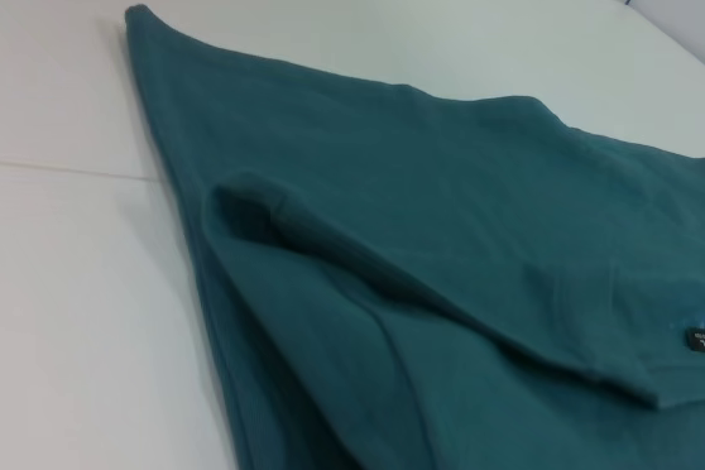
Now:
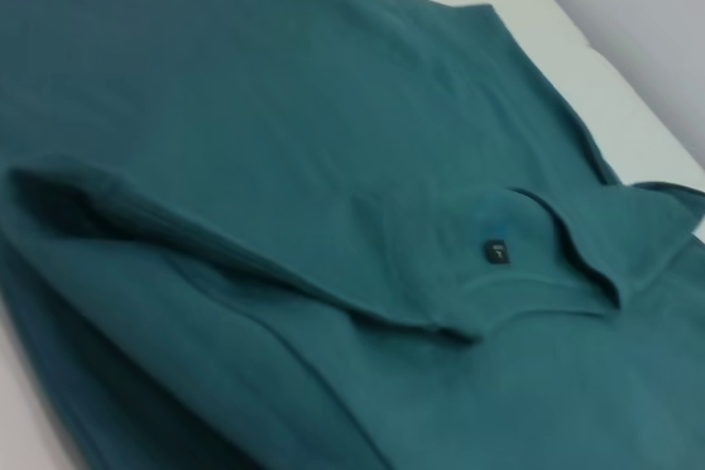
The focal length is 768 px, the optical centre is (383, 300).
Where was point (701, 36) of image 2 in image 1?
out of view
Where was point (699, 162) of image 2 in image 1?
out of view
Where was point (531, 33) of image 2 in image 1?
out of view
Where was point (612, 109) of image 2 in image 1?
out of view
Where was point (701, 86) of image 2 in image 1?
out of view
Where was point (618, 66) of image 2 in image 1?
out of view
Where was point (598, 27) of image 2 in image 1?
out of view
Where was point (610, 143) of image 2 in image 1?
out of view
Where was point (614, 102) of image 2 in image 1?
out of view
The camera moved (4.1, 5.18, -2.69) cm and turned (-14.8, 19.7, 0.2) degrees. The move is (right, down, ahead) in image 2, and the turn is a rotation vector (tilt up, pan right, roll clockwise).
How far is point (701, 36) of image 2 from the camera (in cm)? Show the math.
Match in image 1: out of view, so can't triangulate
Estimated depth ~ 86.9 cm
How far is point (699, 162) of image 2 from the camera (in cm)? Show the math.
Match in image 1: out of view, so can't triangulate
Estimated depth ~ 89.4 cm
